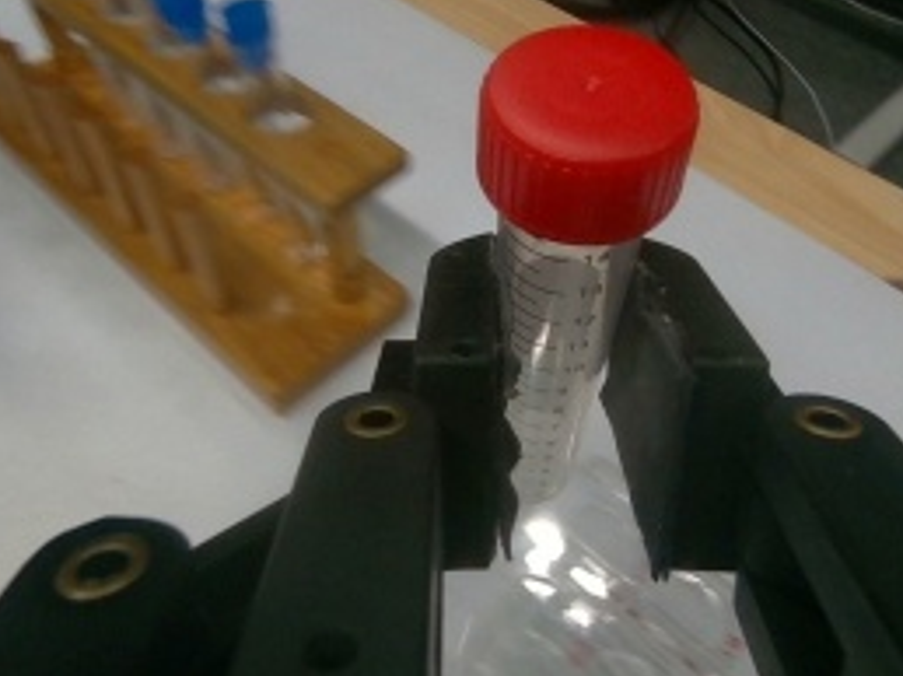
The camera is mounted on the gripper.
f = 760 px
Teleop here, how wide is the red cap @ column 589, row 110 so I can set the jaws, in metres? The red cap @ column 589, row 110: about 0.016m.
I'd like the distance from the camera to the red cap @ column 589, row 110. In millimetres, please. Depth: 59mm.
